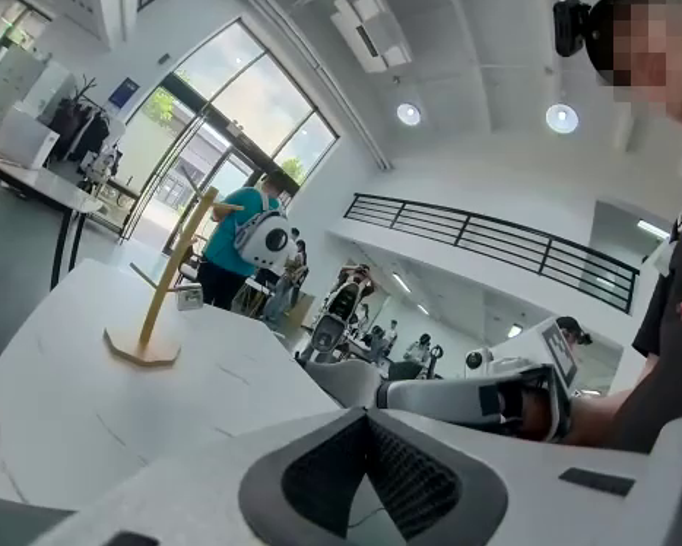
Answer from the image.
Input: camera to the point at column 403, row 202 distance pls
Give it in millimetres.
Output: 4779 mm
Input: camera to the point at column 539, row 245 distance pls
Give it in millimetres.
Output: 2796 mm
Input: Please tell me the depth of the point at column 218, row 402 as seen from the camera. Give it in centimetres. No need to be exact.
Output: 35 cm
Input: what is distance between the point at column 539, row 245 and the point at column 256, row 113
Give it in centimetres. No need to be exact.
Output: 567 cm
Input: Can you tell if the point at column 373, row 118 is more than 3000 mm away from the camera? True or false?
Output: true
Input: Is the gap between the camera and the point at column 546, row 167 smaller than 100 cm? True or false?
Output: false
